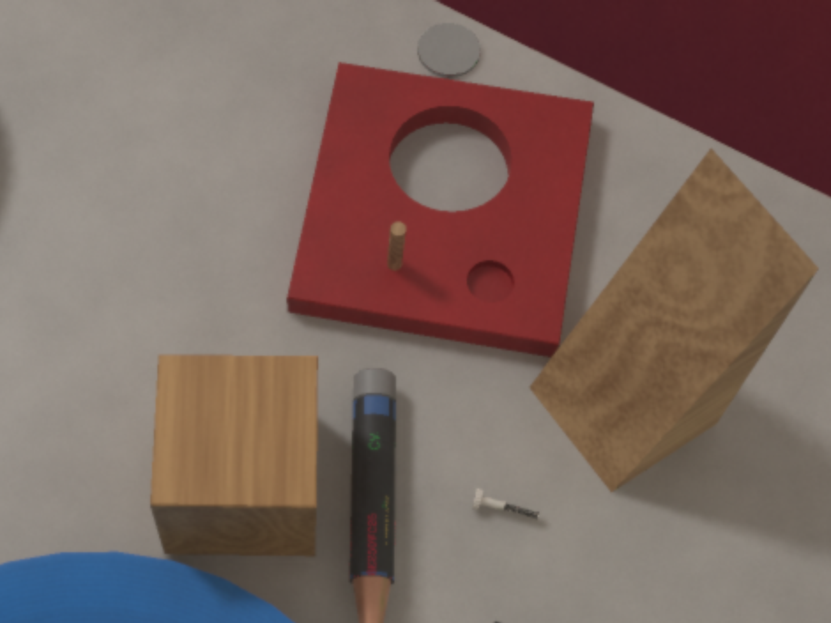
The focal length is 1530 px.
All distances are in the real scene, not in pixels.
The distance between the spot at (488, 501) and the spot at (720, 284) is 11.3 centimetres.
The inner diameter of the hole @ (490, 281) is 1.7 centimetres.
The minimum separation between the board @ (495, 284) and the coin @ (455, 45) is 0.9 centimetres.
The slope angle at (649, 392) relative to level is 68°.
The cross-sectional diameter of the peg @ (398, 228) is 0.6 centimetres.
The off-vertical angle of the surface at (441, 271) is 90°.
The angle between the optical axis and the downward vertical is 27°.
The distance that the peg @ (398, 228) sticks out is 2.6 centimetres.
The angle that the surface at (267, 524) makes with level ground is 90°.
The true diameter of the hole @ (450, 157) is 4.6 centimetres.
